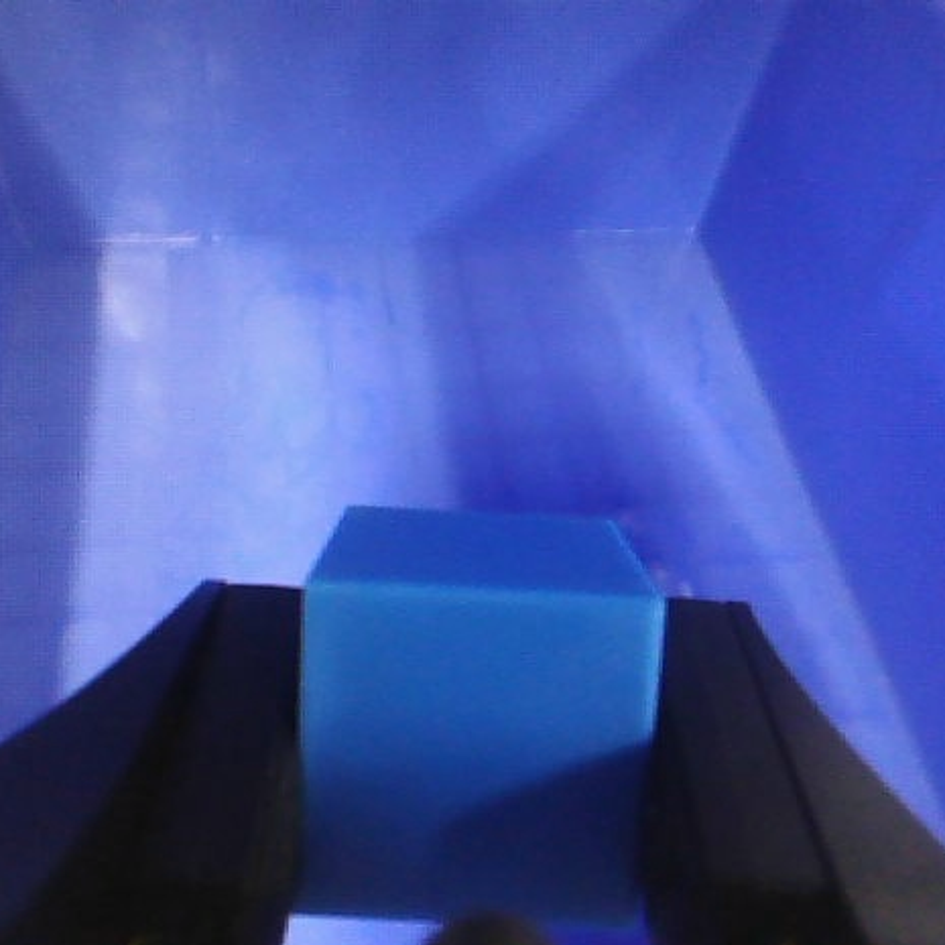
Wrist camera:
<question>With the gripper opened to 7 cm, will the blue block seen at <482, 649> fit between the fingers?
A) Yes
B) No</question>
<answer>A)</answer>
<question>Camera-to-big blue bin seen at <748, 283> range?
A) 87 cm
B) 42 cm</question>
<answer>B)</answer>
